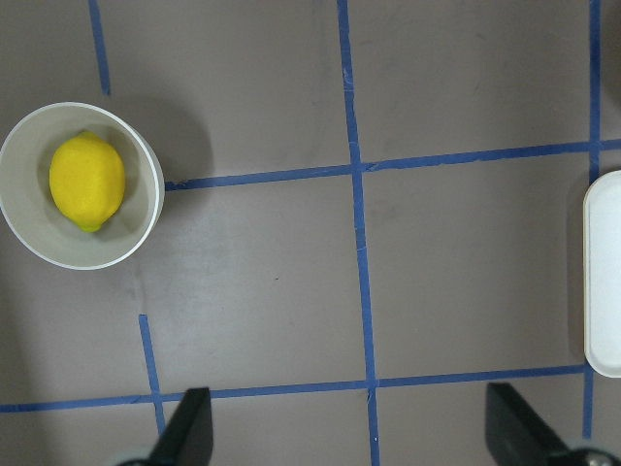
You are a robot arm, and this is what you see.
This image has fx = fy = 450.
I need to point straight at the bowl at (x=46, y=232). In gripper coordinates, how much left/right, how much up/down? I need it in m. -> left: 0.273 and up: 0.027
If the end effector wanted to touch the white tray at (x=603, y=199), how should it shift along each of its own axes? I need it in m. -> right: 0.278, up: 0.059 and forward: 0.300
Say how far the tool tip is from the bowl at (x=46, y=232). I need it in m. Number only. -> 0.395
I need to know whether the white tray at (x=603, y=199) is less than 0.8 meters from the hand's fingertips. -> Yep.
